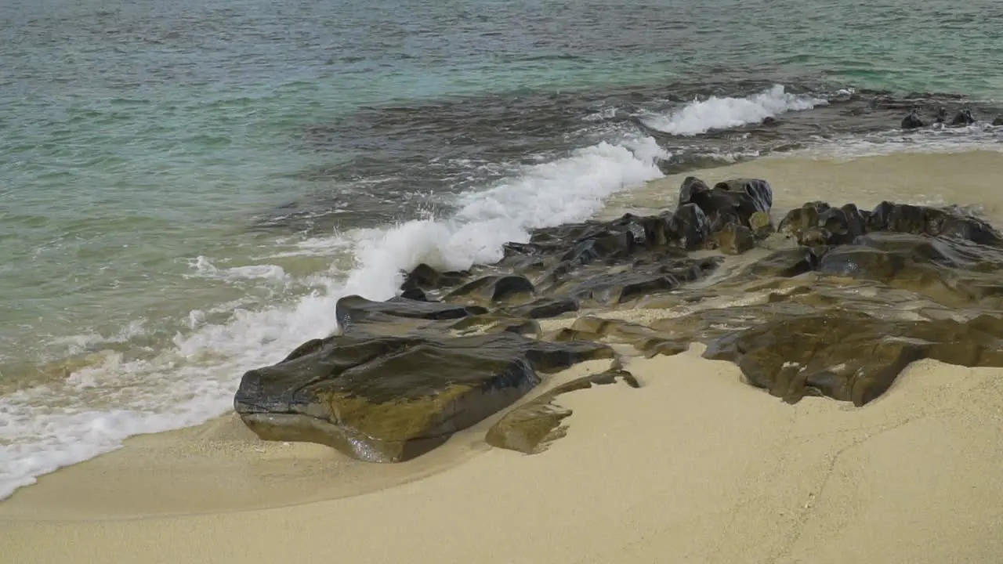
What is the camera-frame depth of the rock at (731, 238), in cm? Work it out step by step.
Edge pixels: (712, 237), (754, 237)
Physical span parallel to the image plane ≈ 36.3 cm
Apparent span = 754 − 712 = 42 px
Focal length ≈ 970 px
Depth = focal length × physical span / apparent span = 970 × 36.3 / 42 = 838.4 cm
